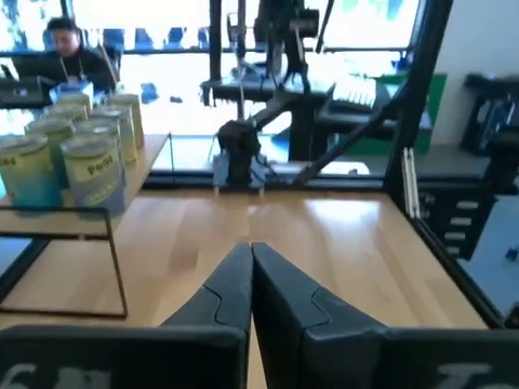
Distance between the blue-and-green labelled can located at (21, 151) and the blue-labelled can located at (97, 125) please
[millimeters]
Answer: About 117 millimeters apart.
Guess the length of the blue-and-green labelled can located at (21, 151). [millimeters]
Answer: Estimated 98 millimeters.
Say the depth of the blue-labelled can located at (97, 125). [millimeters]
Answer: 512 millimeters.
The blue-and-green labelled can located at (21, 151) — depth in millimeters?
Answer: I'd estimate 429 millimeters.
